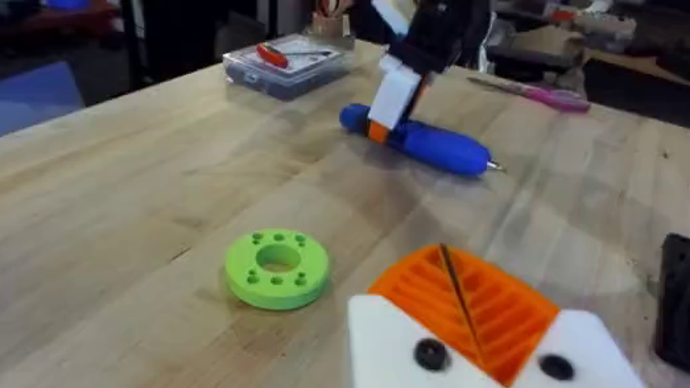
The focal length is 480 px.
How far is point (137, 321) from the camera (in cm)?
36.6
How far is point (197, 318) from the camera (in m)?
0.372
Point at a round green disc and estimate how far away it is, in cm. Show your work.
Location: (277, 259)
Opposite edges: (226, 269), (327, 269)
Apparent size = 327 - 226 = 101 px
Physical size ≈ 8.4 cm
Distance from the camera = focal length · physical size / apparent size = 480 · 8.4 / 101 = 39.9 cm
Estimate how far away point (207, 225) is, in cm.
46.8
